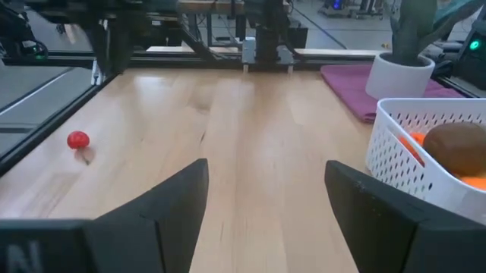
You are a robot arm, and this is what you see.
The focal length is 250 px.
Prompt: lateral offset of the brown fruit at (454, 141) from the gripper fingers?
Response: Right by 0.19 metres

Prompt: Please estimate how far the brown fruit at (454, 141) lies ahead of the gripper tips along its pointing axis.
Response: 0.12 metres

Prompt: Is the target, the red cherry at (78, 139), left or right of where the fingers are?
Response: Left

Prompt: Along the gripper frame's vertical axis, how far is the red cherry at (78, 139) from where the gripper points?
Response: Down by 0.06 metres

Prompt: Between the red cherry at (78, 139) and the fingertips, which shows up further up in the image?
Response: The red cherry at (78, 139)

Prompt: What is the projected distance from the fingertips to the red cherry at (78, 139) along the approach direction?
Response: 0.21 metres

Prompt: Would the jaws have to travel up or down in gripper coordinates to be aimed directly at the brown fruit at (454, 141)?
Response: Down

